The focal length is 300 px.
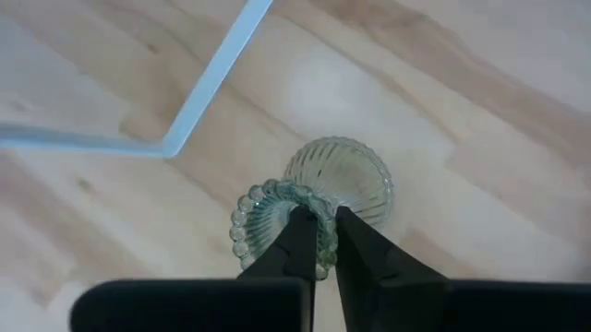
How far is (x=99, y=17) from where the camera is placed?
228 mm

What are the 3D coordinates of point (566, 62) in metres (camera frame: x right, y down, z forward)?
(0.165, -0.064, 0.182)

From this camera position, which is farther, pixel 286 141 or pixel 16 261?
pixel 16 261

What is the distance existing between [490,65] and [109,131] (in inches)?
10.63

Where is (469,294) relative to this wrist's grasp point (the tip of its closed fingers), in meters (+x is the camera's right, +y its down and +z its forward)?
(0.010, -0.004, -0.074)

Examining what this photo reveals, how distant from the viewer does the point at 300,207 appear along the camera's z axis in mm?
105

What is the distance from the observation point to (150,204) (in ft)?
0.729

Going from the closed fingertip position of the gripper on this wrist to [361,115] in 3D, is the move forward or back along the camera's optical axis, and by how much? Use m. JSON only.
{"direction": "forward", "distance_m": 0.091}

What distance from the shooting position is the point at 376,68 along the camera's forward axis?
0.198m

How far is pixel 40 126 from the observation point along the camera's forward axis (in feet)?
0.774

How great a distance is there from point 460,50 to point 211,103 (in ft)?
0.557

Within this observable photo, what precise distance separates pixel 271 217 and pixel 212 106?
125mm

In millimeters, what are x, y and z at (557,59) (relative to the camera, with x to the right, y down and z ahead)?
(160, -66, 183)

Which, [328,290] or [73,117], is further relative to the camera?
[73,117]

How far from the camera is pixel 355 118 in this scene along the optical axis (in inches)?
7.90

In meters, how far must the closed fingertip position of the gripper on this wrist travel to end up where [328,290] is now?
0.115

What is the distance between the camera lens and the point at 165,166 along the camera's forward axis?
0.220m

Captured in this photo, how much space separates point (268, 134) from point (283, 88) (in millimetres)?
33

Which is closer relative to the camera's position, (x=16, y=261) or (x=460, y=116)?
(x=460, y=116)

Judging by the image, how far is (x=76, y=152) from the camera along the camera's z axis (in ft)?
0.759

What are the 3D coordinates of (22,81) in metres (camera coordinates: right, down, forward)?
(-0.218, -0.069, 0.238)

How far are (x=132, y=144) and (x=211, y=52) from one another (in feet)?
0.296

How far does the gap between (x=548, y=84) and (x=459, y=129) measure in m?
0.058

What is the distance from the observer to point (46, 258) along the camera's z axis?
23.6cm

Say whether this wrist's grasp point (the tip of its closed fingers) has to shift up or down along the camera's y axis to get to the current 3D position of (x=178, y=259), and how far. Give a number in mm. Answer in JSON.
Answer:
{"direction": "down", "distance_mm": 49}
